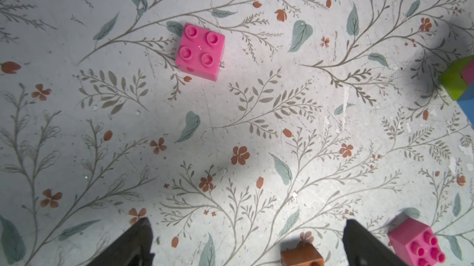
Q: After rotating the frame by 180°, which direction from the pink brick near (x=201, y=47), right or left, would you look to find the lime green brick near (x=450, y=79)?
A: left
Q: If a hook dragged the lime green brick near (x=450, y=79) horizontally until it reached the nearer side edge of the picture, would it move right or left?
A: right
